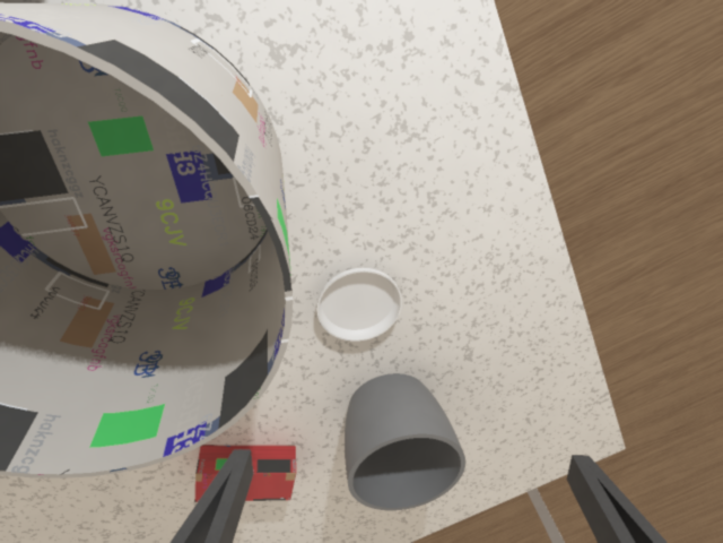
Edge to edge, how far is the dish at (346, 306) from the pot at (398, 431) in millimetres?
54 mm
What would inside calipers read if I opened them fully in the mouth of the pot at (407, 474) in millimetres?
95 mm
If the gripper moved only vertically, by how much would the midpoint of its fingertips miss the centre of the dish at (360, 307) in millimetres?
125 mm
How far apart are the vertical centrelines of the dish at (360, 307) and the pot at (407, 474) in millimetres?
135 mm
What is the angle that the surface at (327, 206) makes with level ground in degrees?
0 degrees
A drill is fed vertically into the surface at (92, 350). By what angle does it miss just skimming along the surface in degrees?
1 degree
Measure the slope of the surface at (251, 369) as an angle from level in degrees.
89 degrees
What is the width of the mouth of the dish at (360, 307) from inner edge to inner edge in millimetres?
68 mm
